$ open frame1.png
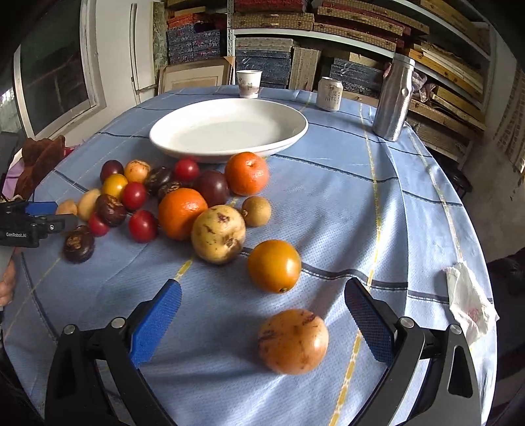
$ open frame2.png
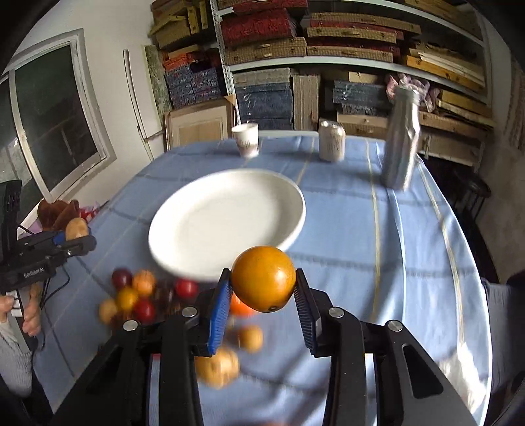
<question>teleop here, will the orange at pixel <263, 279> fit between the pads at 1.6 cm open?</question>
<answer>No.</answer>
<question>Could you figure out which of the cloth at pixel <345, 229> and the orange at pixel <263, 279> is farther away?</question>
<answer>cloth</answer>
